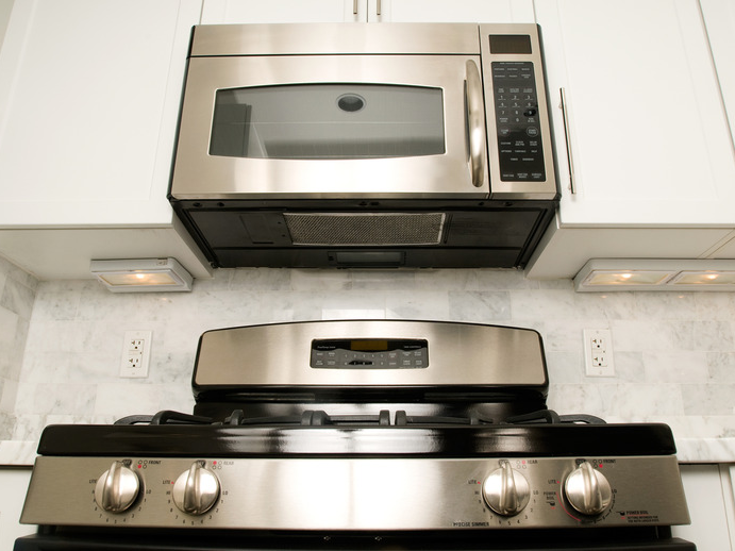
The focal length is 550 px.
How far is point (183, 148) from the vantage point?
122cm

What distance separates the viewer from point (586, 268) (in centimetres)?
141

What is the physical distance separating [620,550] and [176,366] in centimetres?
115

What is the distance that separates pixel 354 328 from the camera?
129 cm

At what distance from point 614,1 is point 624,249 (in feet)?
2.05

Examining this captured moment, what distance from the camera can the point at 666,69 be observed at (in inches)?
50.5

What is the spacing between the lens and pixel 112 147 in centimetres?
127

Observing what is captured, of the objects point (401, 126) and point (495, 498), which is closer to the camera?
point (495, 498)

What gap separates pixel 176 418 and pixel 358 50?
3.00 feet

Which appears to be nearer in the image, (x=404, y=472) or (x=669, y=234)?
(x=404, y=472)

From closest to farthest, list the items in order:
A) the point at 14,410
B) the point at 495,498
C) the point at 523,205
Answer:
the point at 495,498
the point at 523,205
the point at 14,410

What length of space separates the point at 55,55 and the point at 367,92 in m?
0.78

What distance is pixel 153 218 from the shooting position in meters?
1.22

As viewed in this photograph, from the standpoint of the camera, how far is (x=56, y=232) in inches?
49.7

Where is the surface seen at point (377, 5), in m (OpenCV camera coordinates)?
(0.02, -0.69, 1.40)

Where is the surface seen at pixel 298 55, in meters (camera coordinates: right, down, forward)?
(-0.16, -0.52, 1.30)

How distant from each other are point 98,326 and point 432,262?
0.94 meters

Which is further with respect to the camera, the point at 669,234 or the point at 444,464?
the point at 669,234

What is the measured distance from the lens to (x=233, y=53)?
131 cm

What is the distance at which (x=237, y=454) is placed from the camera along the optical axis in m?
0.75

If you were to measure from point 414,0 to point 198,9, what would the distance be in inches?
21.9

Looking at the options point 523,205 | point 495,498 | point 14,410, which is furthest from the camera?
point 14,410

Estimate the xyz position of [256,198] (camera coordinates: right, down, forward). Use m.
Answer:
(-0.24, -0.17, 1.19)
